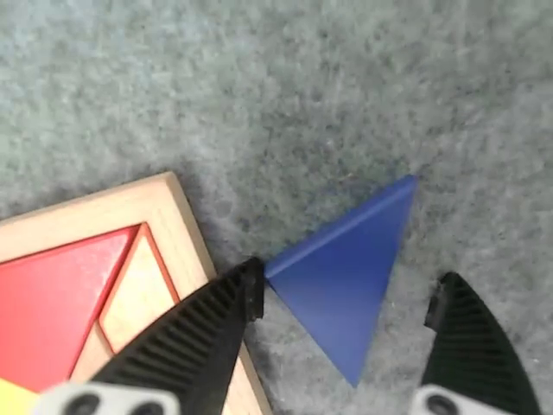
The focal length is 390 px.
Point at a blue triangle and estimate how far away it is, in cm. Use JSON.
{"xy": [331, 278], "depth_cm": 12.5}
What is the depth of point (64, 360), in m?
0.144
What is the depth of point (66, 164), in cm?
13.3
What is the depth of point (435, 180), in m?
0.121
